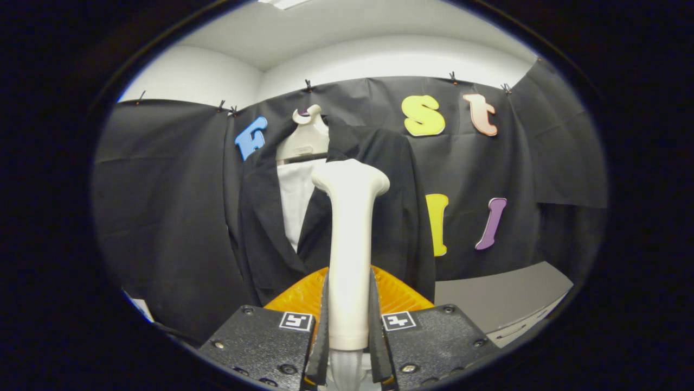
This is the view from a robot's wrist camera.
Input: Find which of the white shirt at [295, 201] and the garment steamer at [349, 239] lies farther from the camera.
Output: white shirt
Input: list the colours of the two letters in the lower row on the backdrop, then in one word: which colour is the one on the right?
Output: Purple
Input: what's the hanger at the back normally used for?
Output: It's used for hanging up clothes.
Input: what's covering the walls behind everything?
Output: Black fabric sheets
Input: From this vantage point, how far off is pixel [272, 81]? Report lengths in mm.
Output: 1060
